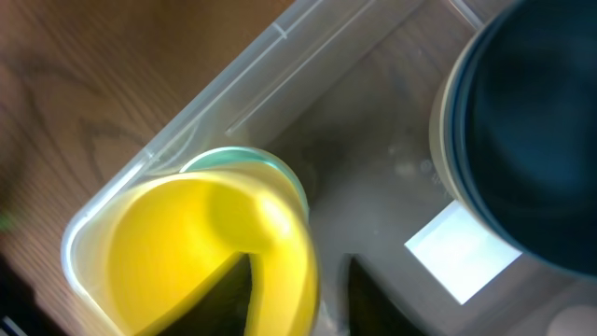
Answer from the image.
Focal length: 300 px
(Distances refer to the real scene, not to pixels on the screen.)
How far is point x=124, y=23 away from point x=141, y=44? Answer in a sentence.
Answer:
The Euclidean distance from point x=124, y=23 to point x=141, y=44 measures 2.4 centimeters.
How far is point x=577, y=175 away from point x=311, y=171? Answer in a sentence.
Answer:
The Euclidean distance from point x=577, y=175 to point x=311, y=171 measures 19.8 centimeters.
How far is point x=193, y=316 away from point x=466, y=153? Answer in a sentence.
Answer:
The Euclidean distance from point x=193, y=316 to point x=466, y=153 measures 15.5 centimeters.
Which is the more faraway one, point x=577, y=175 or point x=166, y=68? Answer in a sentence.
Answer:
Given point x=577, y=175 and point x=166, y=68, the farther one from the lens is point x=166, y=68.
From the viewpoint of this shot, is point x=466, y=153 under 30 centimeters away? Return a boolean.
Answer:
true
